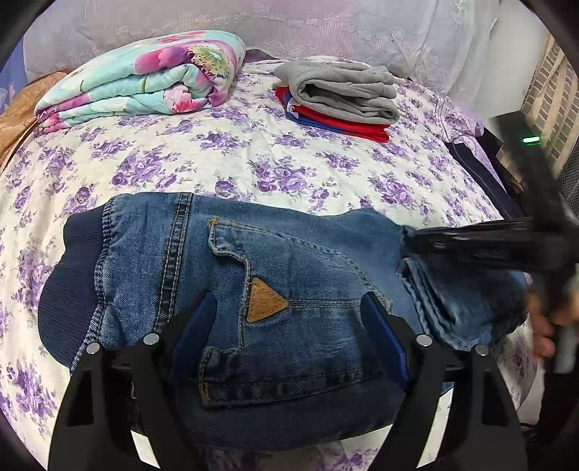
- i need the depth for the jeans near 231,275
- 11.8 cm
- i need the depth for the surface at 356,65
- 33.5 cm
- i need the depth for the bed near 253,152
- 25.1 cm
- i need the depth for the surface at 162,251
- 11.0 cm
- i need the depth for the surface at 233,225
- 13.4 cm
